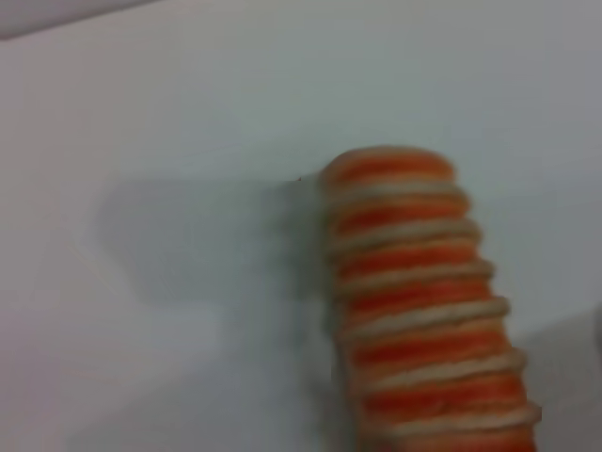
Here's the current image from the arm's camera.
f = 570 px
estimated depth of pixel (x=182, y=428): 21.4 cm
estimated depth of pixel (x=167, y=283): 23.3 cm
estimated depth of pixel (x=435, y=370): 18.3 cm
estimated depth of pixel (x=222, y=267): 23.7 cm
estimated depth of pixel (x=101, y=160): 25.0 cm
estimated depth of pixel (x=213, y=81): 26.8 cm
